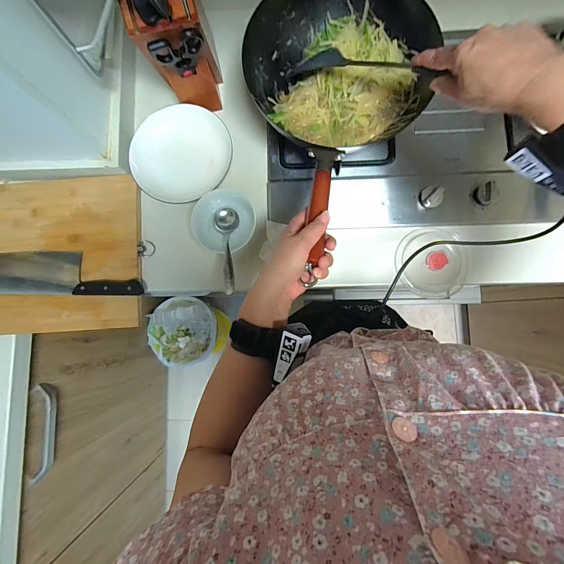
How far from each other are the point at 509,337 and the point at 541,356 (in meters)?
0.124

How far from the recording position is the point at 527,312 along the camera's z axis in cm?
95.2

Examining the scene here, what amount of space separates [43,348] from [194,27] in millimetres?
707

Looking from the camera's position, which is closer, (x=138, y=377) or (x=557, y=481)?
(x=557, y=481)

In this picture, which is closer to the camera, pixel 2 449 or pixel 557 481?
pixel 557 481

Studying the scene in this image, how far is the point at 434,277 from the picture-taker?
0.564 metres

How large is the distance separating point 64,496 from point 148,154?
0.833 metres

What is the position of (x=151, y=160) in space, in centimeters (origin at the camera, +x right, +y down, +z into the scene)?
(-25.2, -23.3, 58.9)

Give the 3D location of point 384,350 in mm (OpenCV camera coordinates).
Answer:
(97, 65, 292)

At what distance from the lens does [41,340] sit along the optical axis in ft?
2.239

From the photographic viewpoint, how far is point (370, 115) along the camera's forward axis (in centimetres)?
52.5

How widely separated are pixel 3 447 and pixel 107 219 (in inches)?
18.81

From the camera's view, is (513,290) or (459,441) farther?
(513,290)

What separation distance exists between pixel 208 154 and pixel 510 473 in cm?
62.7

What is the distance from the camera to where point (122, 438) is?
3.245 ft

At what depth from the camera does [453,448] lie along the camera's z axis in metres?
0.186

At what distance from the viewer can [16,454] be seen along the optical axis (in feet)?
1.972

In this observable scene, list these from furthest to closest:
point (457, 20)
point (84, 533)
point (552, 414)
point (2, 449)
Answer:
point (457, 20), point (84, 533), point (2, 449), point (552, 414)

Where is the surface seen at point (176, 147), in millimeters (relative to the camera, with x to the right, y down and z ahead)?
(-205, -261, 594)

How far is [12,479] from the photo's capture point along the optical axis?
590 millimetres

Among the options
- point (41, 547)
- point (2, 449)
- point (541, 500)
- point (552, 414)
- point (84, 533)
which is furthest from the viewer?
point (84, 533)

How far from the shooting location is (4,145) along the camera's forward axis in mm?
633

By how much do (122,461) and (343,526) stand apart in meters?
1.084
